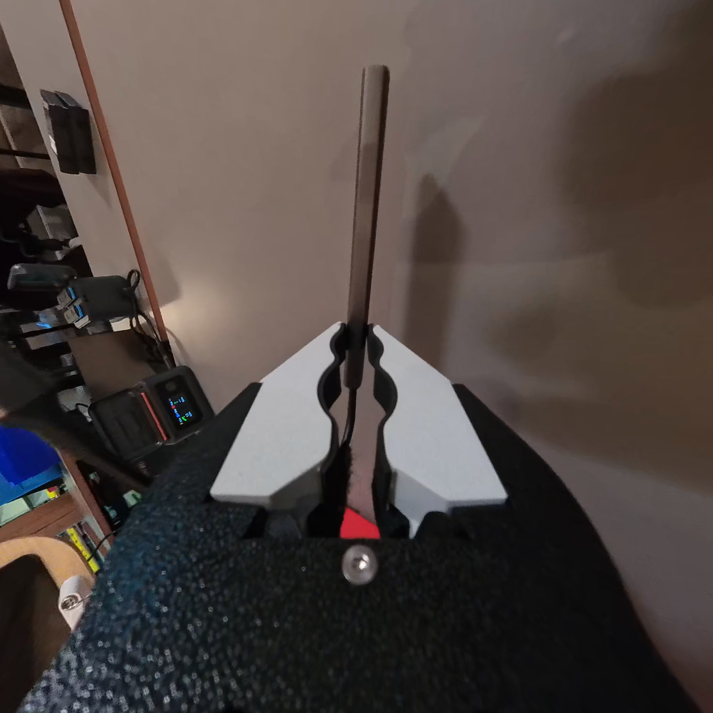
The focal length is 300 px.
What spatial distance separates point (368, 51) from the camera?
13.0cm

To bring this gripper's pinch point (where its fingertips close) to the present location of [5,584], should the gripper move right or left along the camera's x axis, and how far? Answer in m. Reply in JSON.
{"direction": "left", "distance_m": 0.307}

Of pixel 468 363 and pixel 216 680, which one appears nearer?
pixel 216 680

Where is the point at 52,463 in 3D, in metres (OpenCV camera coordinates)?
(-1.367, 0.481, 1.344)

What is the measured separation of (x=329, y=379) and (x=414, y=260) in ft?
0.278

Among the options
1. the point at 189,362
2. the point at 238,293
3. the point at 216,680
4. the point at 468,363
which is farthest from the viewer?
the point at 189,362

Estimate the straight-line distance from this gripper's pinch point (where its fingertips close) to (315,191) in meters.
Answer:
0.084

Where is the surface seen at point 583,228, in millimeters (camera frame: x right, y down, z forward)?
(84, -47, 110)

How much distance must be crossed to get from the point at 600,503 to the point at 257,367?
24.5 cm

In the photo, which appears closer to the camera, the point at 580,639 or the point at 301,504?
the point at 580,639

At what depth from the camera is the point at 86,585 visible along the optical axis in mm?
280

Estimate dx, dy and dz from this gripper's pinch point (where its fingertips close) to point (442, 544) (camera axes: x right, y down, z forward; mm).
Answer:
(15, 48, -100)

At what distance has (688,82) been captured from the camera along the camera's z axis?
0.086 meters

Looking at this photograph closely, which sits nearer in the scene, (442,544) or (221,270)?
(442,544)

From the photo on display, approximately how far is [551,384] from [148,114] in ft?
1.079

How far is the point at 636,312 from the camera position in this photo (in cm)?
11.0

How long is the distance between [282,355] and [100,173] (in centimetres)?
28.0

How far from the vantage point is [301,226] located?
18.4 centimetres

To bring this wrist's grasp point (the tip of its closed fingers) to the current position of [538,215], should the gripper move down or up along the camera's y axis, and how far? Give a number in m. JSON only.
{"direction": "up", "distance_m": 0.040}

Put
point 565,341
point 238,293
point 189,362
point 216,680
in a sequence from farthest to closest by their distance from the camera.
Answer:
point 189,362 → point 238,293 → point 565,341 → point 216,680

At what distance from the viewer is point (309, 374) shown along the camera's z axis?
0.100 m

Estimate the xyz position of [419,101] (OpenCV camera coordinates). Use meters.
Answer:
(0.027, -0.107, 0.126)

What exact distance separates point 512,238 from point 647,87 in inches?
2.06

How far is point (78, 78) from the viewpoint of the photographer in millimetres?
265

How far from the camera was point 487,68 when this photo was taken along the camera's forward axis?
0.110 meters

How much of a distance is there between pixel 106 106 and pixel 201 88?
13.9cm

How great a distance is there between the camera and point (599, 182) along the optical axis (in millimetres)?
104
